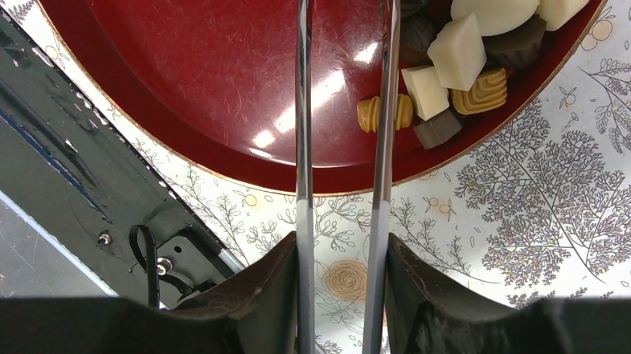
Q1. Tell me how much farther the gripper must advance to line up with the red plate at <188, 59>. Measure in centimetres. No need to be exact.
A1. 12 centimetres

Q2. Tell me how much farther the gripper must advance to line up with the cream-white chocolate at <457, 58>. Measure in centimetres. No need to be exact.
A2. 7 centimetres

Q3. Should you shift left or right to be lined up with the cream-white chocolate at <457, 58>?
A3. right

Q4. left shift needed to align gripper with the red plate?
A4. yes

